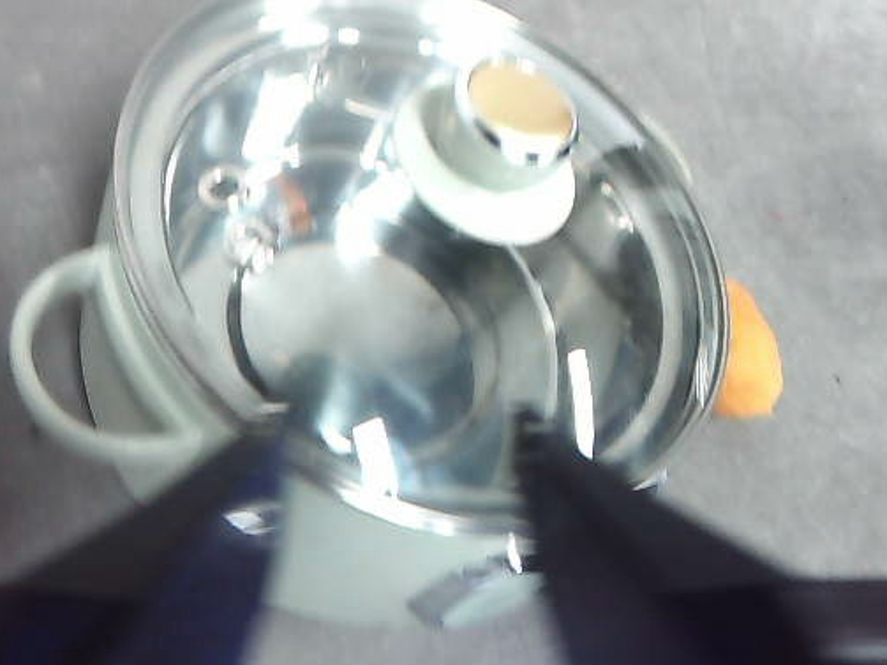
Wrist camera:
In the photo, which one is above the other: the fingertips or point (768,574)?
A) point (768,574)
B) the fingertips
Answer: B
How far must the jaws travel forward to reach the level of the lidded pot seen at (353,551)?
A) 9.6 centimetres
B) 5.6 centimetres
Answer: A
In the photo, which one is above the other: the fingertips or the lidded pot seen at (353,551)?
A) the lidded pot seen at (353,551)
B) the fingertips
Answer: B
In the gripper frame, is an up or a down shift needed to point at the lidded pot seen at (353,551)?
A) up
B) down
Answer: B
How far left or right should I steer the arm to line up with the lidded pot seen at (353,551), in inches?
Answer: left: 0.6 inches
